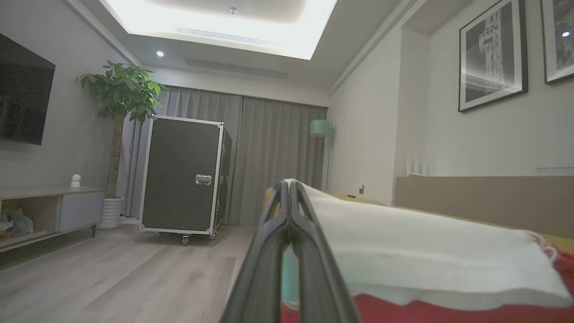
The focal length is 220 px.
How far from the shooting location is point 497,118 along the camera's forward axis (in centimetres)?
122.6

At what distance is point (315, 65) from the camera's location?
3.00 m

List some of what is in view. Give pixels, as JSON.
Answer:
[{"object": "white sleeve", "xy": [403, 255]}]

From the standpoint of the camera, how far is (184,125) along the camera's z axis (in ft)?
7.28

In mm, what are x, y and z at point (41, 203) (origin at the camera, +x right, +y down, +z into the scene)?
(-1970, 261, 1655)

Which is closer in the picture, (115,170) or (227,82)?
(115,170)

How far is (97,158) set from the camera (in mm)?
2517

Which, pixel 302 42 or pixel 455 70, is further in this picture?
pixel 302 42

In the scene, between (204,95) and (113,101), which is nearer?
(113,101)

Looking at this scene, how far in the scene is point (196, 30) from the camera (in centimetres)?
243.3

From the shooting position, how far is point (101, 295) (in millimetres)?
1210

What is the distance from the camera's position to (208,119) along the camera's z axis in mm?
3355

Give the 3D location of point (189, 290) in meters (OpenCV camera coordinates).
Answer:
(-0.627, 0.769, 1.392)

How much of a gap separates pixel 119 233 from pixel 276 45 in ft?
9.02

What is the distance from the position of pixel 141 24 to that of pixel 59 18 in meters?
0.74

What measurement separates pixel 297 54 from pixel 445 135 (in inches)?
72.76

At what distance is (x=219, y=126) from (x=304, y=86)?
187.8cm

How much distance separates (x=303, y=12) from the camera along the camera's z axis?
6.780 ft
